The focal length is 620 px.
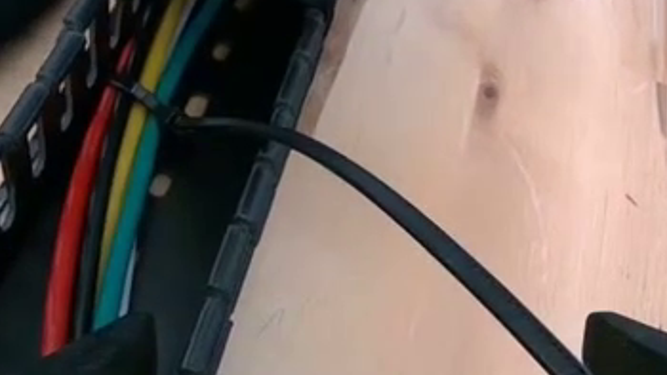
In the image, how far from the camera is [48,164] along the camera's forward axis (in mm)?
134

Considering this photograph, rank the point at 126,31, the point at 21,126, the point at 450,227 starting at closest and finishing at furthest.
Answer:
the point at 21,126 < the point at 126,31 < the point at 450,227

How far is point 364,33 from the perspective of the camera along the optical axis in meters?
0.205

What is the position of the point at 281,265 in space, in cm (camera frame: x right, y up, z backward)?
(-1.4, -2.0, -15.7)

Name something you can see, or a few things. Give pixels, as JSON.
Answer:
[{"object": "thin black zip tie", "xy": [479, 286]}, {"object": "cables", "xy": [130, 151]}]

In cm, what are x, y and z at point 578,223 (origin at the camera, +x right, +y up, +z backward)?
(7.6, -1.1, -19.3)

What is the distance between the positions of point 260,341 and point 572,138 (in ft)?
0.420

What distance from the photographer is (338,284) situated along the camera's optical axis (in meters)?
0.160

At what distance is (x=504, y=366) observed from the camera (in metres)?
0.163

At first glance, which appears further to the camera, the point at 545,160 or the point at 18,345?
the point at 545,160

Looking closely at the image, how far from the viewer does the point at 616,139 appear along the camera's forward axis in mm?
215

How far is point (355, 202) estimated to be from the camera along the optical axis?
17.3cm

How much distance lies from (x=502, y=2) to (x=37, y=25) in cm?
15.8

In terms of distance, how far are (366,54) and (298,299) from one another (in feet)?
0.284

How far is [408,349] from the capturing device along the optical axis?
0.157 meters

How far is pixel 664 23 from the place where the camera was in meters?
0.257

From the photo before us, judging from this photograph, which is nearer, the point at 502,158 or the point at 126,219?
the point at 126,219

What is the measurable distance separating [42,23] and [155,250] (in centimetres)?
7.5
